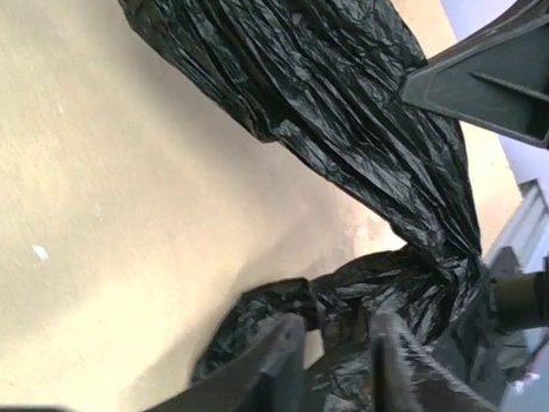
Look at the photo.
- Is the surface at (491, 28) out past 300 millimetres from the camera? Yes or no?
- No.
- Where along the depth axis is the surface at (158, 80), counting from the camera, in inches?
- The surface at (158, 80) sits about 13.9 inches away.
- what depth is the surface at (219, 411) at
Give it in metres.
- I'd say 0.081 metres.
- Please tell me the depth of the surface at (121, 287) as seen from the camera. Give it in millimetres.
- Approximately 297 millimetres.
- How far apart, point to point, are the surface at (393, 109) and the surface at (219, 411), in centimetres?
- ~20.5 centimetres
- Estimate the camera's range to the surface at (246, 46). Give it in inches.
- Roughly 10.1 inches from the viewpoint.
